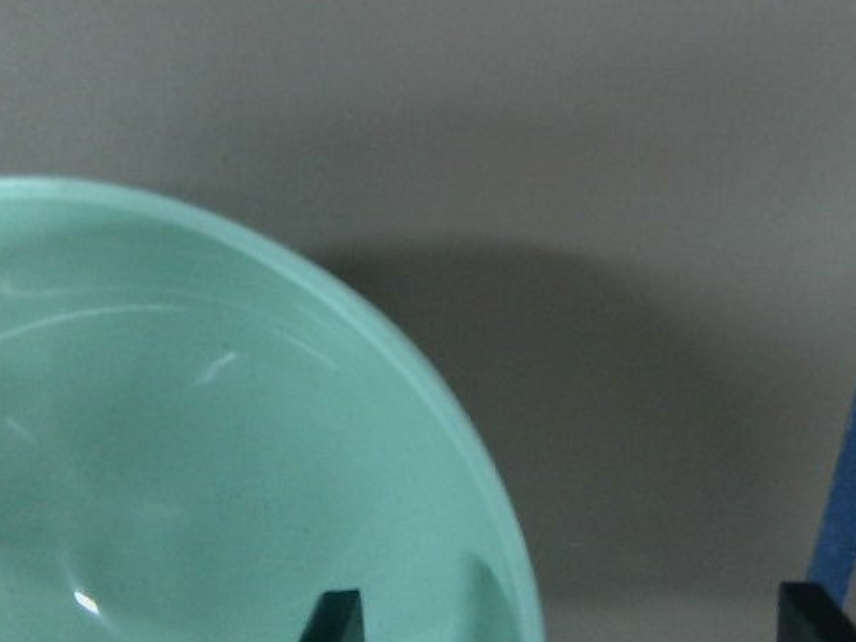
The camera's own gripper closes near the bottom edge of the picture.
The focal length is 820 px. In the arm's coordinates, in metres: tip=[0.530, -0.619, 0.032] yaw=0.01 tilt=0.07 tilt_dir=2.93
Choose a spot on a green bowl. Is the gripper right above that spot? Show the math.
Green bowl: at (161, 481)
Going straight down, the gripper lands at: (566, 554)
Error right in the image ~ -0.092 m
Error up in the image ~ 0.021 m
Image right, in the arm's axes = (cos(yaw), sin(yaw)) = (cos(0.01), sin(0.01)) = (1.000, 0.010)
Image up, in the arm's axes = (-sin(yaw), cos(yaw)) = (-0.010, 1.000)
Move = error right * image right + error up * image up = -0.092 * (1.000, 0.010) + 0.021 * (-0.010, 1.000) = (-0.092, 0.020) m
Target = tip + move = (0.530, -0.619) + (-0.092, 0.020) = (0.438, -0.599) m
Length of the move = sqrt((-0.092)**2 + 0.020**2) = 0.094 m
Lined up (within 0.02 m)? 0.094 >= 0.02, so no
